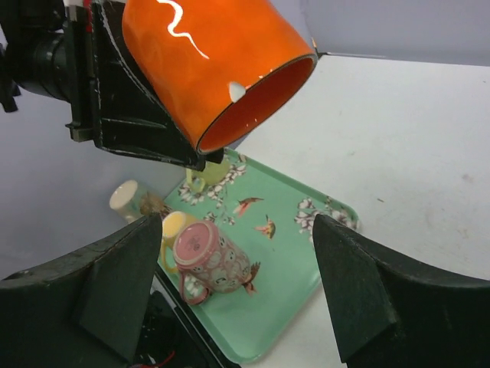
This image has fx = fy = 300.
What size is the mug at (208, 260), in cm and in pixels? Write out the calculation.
Actual span ≈ 12.9 cm
Edge pixels: (195, 222), (220, 292)
Span in the image = √((220 - 195)² + (292 - 222)²) = 74 px
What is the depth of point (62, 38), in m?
0.23
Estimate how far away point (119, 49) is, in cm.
19.5
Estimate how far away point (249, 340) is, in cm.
45.7
